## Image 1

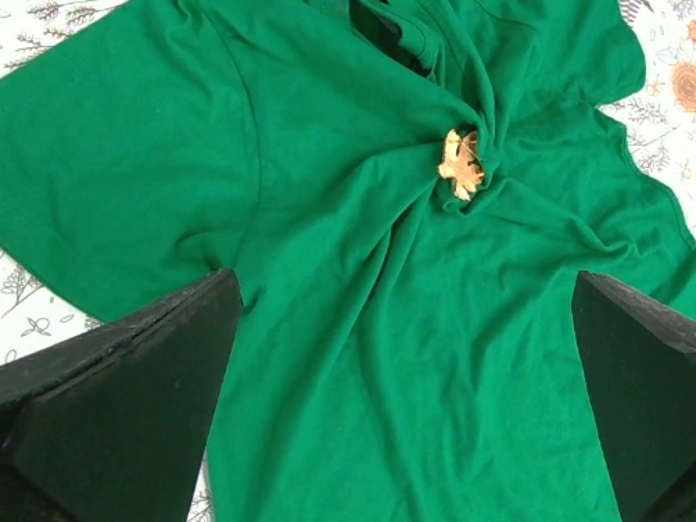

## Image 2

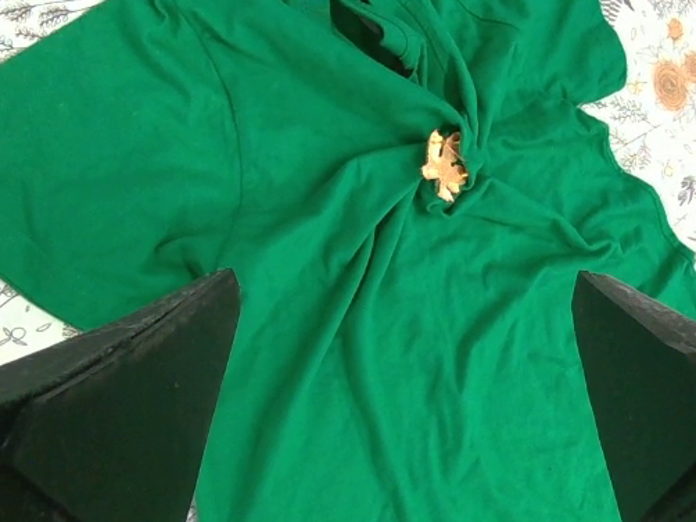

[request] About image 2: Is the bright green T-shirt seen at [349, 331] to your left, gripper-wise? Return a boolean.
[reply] true
